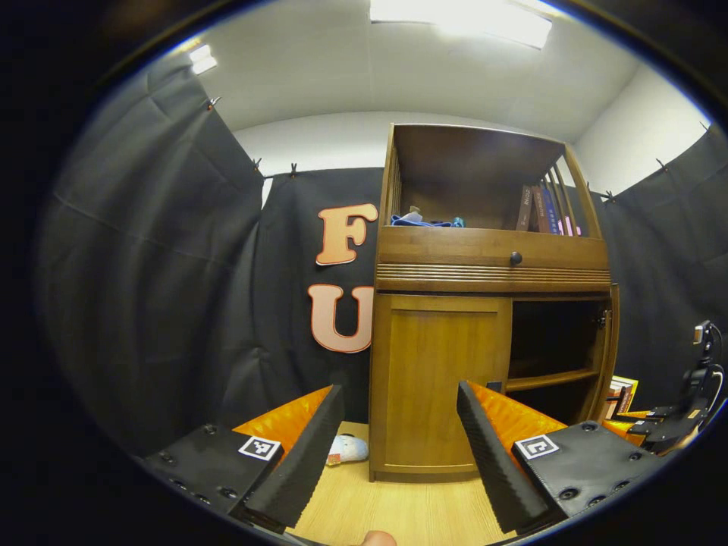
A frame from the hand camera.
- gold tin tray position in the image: Gold tin tray not visible
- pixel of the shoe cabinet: x=491, y=303
